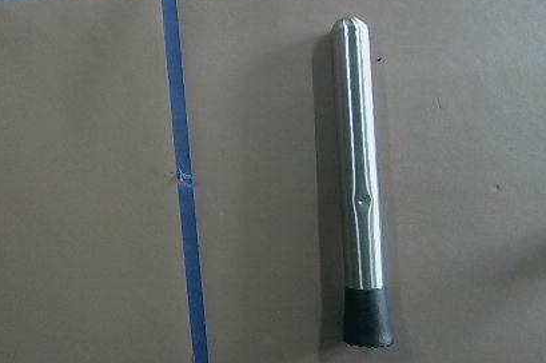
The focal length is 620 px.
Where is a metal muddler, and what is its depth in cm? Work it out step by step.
Position in the image: (365, 311)
Endpoints: (356, 17), (368, 345)
Size in the image = sqrt((368 - 356)^2 + (345 - 17)^2) = 328 px
True size: about 20.6 cm
Depth = focal length * true size / size in the image = 620 * 20.6 / 328 = 38.9 cm
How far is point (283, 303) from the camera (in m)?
0.408
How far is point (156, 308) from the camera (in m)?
0.406
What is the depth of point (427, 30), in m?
0.417
